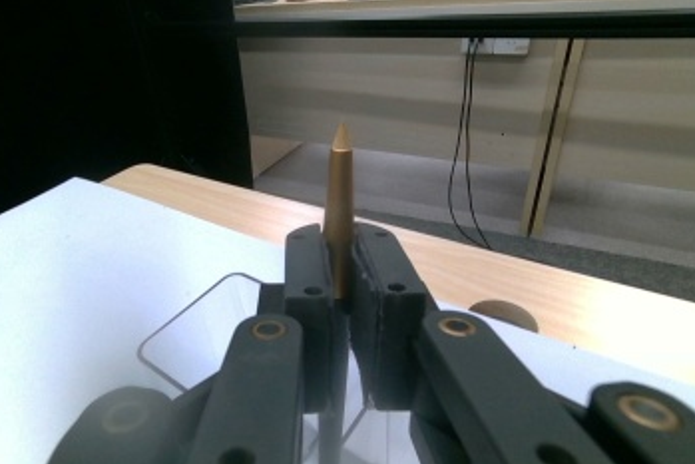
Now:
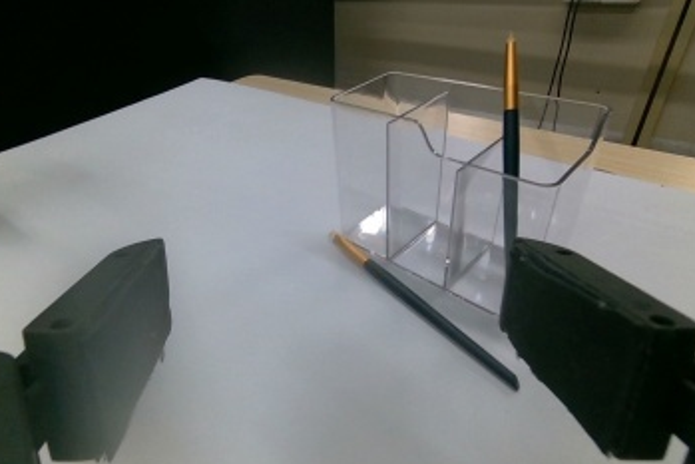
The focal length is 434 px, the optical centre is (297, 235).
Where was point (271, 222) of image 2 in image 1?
hidden
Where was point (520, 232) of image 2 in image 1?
out of view
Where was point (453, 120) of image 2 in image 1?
hidden
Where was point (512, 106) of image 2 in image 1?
hidden
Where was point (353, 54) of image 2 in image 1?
[268, 103]
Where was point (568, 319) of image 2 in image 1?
on the gripper
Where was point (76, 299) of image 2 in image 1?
on the gripper
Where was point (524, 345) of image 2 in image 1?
on the gripper
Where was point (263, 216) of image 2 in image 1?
hidden
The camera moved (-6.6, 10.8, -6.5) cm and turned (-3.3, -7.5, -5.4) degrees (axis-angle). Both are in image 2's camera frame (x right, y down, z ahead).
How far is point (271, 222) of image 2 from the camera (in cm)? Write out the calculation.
Match in image 1: hidden, so can't triangulate
Depth ≈ 33.4 cm
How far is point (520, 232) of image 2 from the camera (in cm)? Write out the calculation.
Match in image 1: out of view, so can't triangulate
Depth ≈ 19.8 cm
